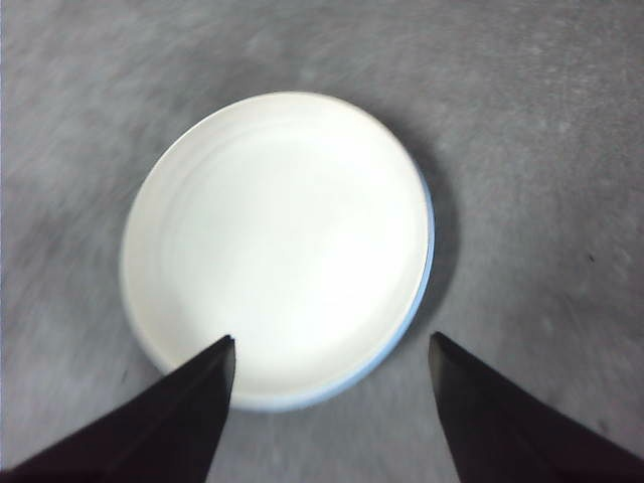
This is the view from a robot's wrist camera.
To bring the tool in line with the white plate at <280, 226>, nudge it left.
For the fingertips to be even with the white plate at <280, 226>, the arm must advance 187 mm.
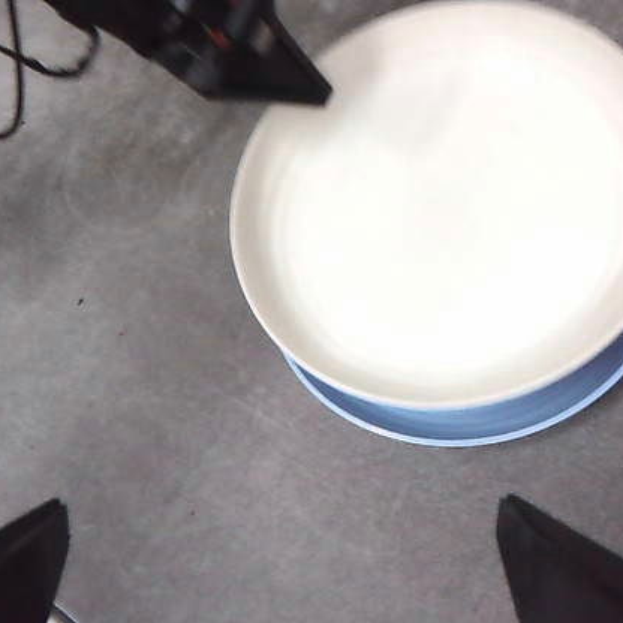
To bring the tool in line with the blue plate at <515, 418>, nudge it right.
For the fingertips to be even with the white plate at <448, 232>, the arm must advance 236 mm.
